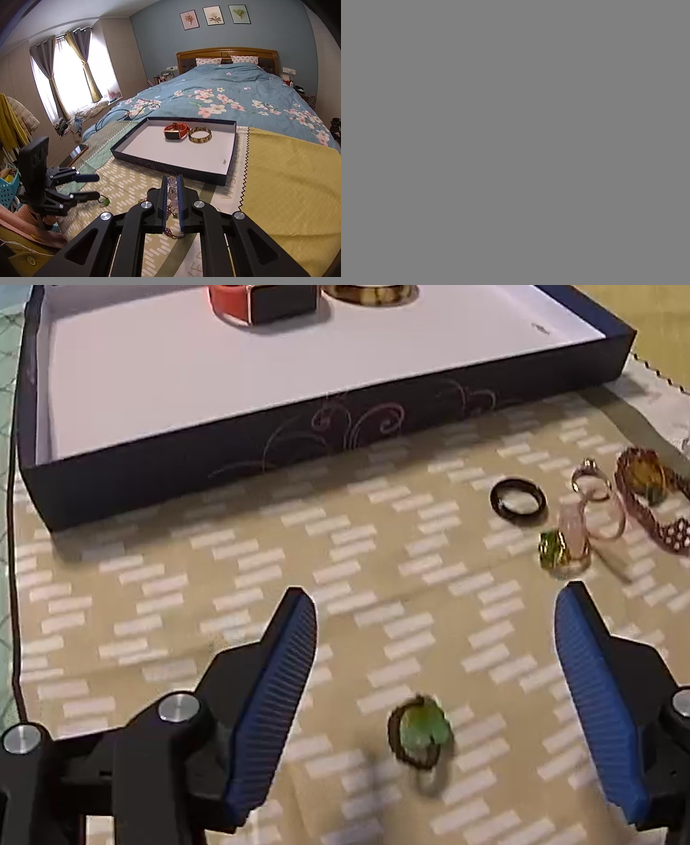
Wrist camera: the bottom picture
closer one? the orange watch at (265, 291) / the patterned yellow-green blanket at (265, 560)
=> the patterned yellow-green blanket
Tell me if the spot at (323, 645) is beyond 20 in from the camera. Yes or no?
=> no
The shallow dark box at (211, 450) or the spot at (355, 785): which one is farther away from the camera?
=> the shallow dark box at (211, 450)
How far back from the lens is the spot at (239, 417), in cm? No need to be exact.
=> 19 cm
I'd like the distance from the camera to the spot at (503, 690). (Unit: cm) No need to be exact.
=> 17 cm
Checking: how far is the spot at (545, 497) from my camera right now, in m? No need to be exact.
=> 0.22 m
